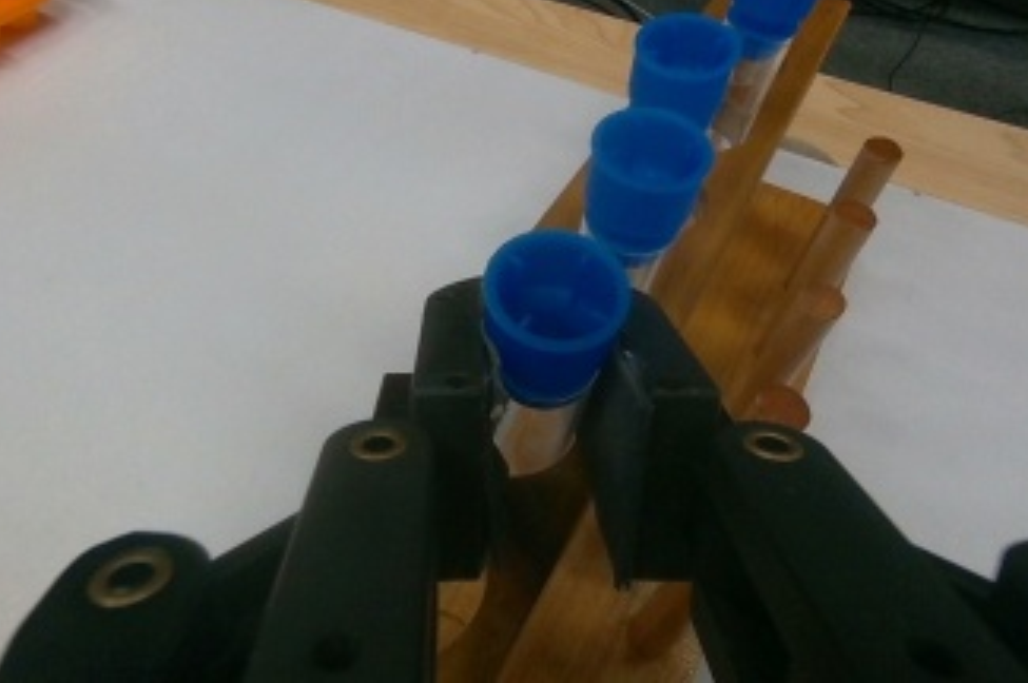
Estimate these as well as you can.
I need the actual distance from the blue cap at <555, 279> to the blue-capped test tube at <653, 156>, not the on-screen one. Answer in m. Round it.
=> Best guess: 0.02 meters.
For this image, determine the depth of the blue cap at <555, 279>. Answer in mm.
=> Roughly 74 millimeters from the viewpoint.
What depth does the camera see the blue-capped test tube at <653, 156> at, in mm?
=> Roughly 80 millimeters.
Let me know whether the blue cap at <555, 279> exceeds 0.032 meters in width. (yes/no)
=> No.
